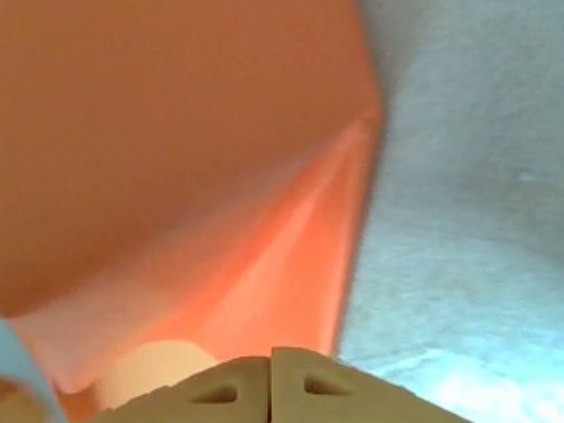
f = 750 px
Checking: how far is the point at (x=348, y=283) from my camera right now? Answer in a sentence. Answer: In this image, the depth of the point at (x=348, y=283) is roughly 0.128 m.
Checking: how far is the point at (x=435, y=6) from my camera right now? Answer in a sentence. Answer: In this image, the depth of the point at (x=435, y=6) is roughly 0.104 m.
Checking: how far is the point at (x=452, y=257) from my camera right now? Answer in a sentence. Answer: In this image, the depth of the point at (x=452, y=257) is roughly 0.115 m.
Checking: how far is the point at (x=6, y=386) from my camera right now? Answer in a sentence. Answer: In this image, the depth of the point at (x=6, y=386) is roughly 0.166 m.
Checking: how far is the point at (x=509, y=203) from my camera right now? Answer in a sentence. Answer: In this image, the depth of the point at (x=509, y=203) is roughly 0.106 m.
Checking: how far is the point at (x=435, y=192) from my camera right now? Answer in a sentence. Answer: In this image, the depth of the point at (x=435, y=192) is roughly 0.113 m.
